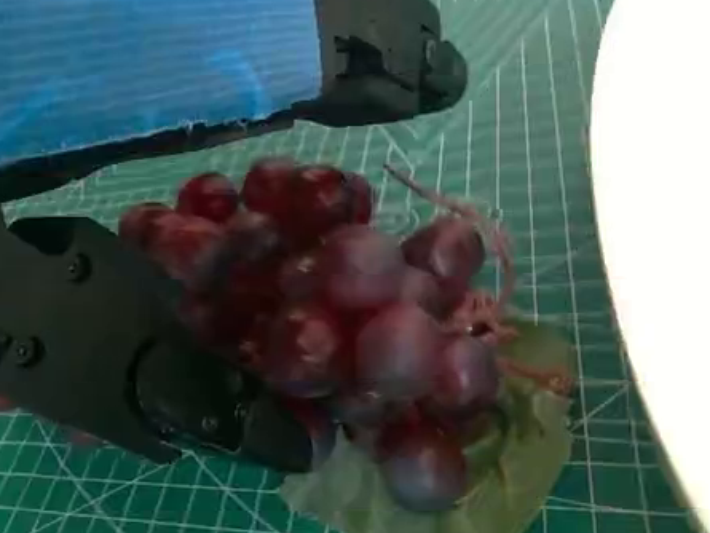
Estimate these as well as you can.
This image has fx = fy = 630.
From the camera's viewpoint, the closer of the spot at x=34, y=476 and the green leaf at x=452, y=524 is the green leaf at x=452, y=524.
The spot at x=678, y=305 is at a depth of 10 cm.
In camera coordinates, the spot at x=564, y=59 has a depth of 22 cm.
Of the spot at x=490, y=7 and the spot at x=678, y=147, the more remote from the camera is the spot at x=490, y=7.
Of the spot at x=548, y=56 and the spot at x=457, y=2, the one sitting further away is the spot at x=457, y=2.
The segment joining the spot at x=490, y=7 and the green leaf at x=452, y=524 has a length of 21 cm.
